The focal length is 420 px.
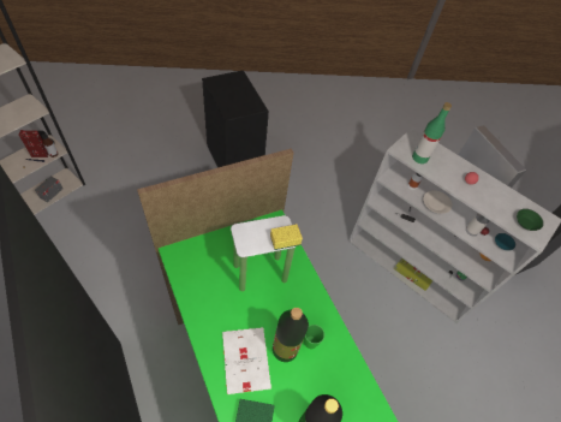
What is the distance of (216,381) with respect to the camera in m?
1.298

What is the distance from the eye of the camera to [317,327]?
1.363 meters

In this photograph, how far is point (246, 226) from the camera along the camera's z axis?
53.38 inches

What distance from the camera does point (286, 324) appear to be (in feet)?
3.805

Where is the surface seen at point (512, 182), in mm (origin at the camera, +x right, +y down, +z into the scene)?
(1067, -131, 1956)

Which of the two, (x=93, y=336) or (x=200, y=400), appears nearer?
(x=93, y=336)

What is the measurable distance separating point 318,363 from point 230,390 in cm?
30.1

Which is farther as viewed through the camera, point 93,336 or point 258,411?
point 93,336

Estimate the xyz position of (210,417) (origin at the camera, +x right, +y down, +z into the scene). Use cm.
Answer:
(-32.9, 97.3, 192.5)

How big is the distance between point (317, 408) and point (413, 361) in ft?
4.365

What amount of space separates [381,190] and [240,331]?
1.274 m

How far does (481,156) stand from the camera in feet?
6.771

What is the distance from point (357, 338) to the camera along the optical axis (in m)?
2.225

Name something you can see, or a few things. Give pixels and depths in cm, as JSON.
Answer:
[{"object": "sponge", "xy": [286, 237], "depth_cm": 129.7}, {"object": "book", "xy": [245, 361], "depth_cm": 133.4}, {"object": "bottle", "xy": [290, 334], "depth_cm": 116.5}]

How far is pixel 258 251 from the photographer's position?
130.4cm

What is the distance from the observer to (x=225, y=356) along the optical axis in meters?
1.337

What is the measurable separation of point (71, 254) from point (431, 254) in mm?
2024
